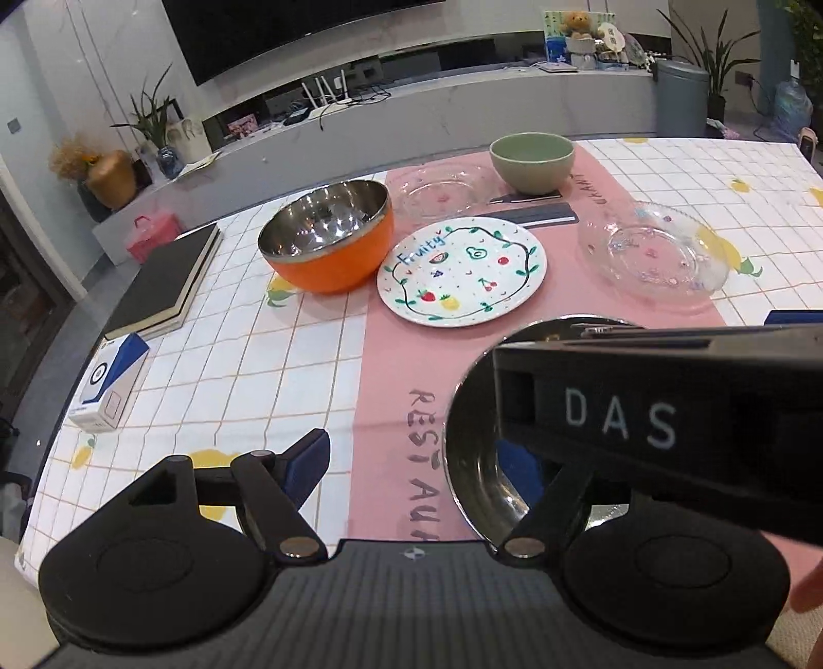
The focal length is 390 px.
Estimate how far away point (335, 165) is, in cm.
153.3
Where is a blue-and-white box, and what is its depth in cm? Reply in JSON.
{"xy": [95, 412], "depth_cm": 28.5}
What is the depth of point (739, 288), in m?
0.24
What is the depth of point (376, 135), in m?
1.44
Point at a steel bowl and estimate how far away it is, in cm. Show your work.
Pixel: (327, 231)
Opposite edges: (277, 272), (391, 205)
Size in the image = √((391 − 277)² + (272 − 205)²) = 132 px
Real size ≈ 10.9 cm
Distance = focal length × real size ÷ size in the image = 390 × 10.9 ÷ 132 = 32.2 cm
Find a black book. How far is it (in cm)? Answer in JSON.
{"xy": [161, 291], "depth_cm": 41.4}
